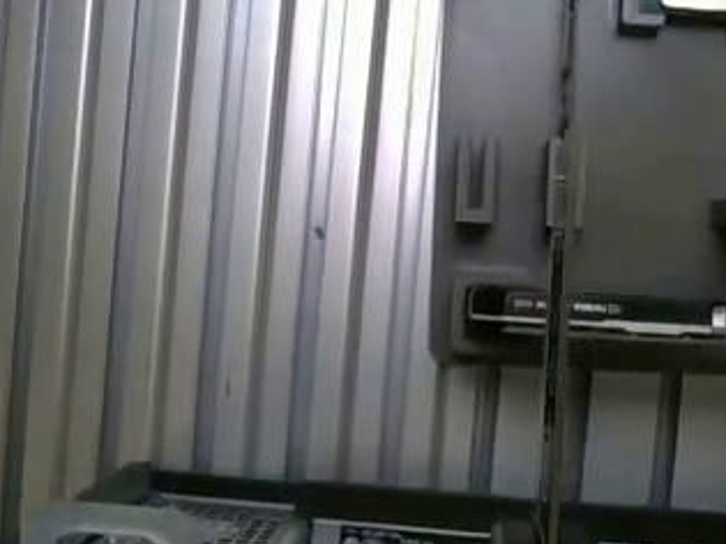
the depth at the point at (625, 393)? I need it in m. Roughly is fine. Estimated at 0.38 metres.
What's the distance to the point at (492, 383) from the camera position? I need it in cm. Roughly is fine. Roughly 39 centimetres.
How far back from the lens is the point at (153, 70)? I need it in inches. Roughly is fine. The camera is 16 inches from the point at (153, 70).
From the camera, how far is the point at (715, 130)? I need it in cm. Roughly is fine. Around 37 centimetres.
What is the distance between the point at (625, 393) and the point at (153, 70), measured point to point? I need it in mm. Looks like 244 millimetres.
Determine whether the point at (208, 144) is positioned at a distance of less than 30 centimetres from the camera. no
